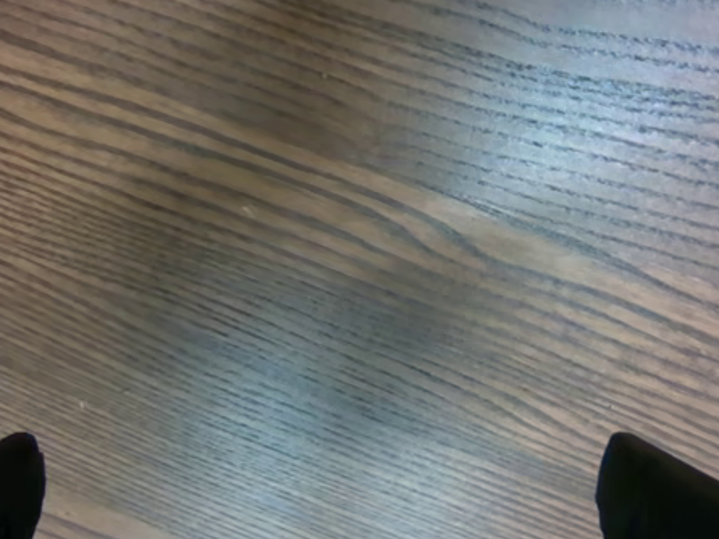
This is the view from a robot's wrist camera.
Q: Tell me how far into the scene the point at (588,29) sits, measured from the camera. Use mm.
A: 150 millimeters
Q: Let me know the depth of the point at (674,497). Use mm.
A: 74 millimeters
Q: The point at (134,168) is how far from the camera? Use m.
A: 0.167 meters
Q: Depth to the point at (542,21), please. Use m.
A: 0.151 meters
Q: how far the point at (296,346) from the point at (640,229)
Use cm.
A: 11.4 centimeters
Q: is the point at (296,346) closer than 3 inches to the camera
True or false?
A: false
